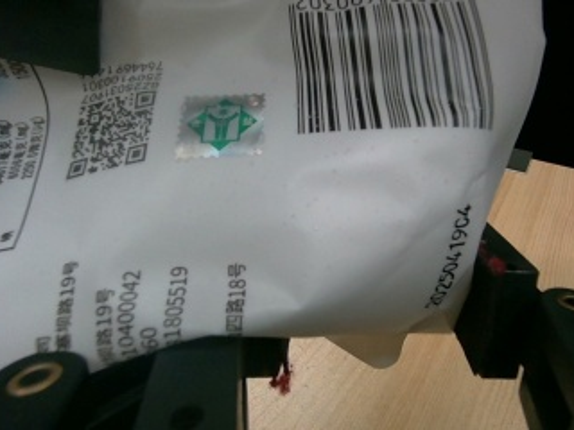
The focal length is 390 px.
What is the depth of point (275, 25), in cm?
6.1
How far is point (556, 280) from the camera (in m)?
0.244
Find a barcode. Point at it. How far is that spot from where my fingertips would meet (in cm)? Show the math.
Where the fingertips would meet: pixel (363, 237), depth ≈ 11.2 cm
Barcode: pixel (393, 65), depth ≈ 5.9 cm
Ahead = object depth − fingertip depth = 5.9 − 11.2 = -5.3 cm
Right of the fingertips ≈ -0.1 cm
Down from the fingertips ≈ -2.9 cm
Total distance = √(ahead² + right² + down²) = √((-5.3)² + (-0.1)² + (-2.9)²) = 6.0 cm
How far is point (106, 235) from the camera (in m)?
0.055
